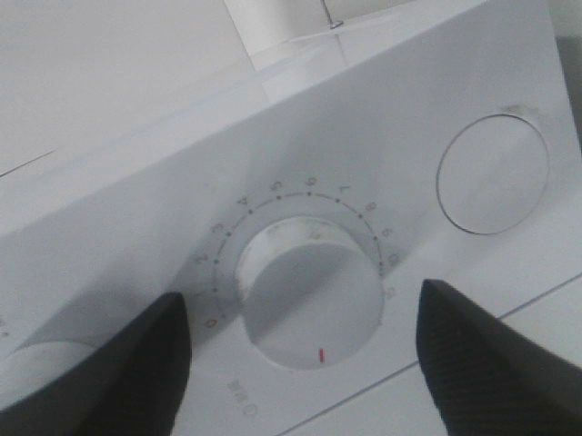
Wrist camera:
With x right, y down, z forward as the camera axes, give the position of the flat round button relative to the gripper's fingertips in centimeters.
5.7, -3.9, 1.0

From the spot where the gripper fingertips meet, where is the numbered dial? I want three numbers in centimeters, along the camera axes x right, y down, z forward.
0.4, -0.9, -0.8

